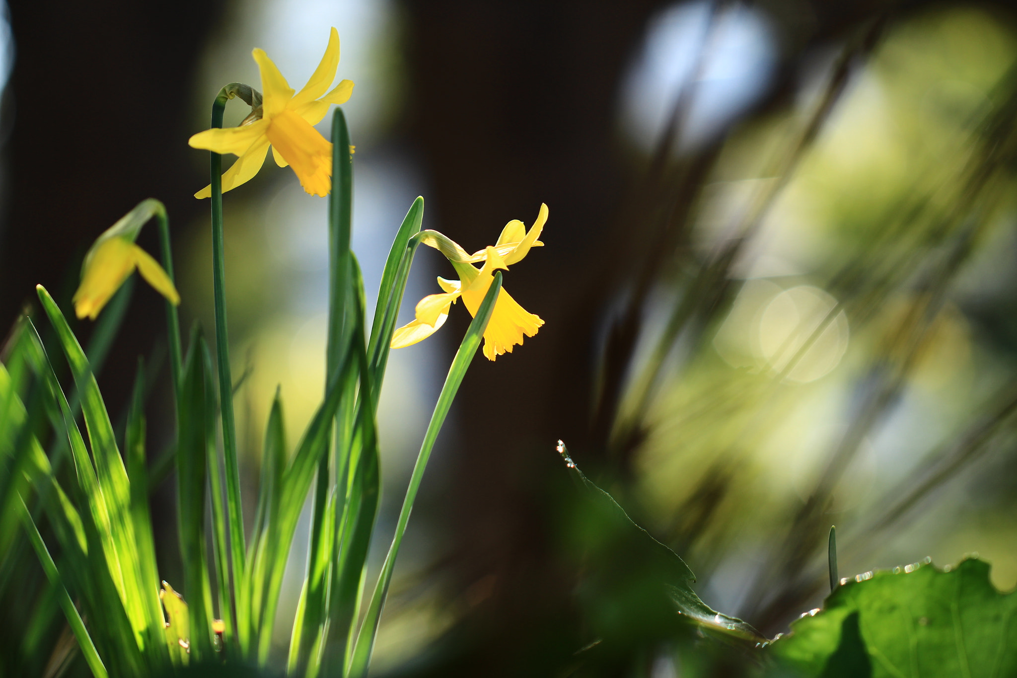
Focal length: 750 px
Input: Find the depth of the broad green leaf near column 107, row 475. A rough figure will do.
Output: 21 centimeters
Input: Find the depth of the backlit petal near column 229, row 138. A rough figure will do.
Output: 21 centimeters
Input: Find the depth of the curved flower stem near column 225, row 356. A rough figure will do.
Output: 22 centimeters
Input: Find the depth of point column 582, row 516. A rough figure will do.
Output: 14 centimeters
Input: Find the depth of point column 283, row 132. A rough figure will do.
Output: 22 centimeters
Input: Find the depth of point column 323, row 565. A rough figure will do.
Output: 20 centimeters
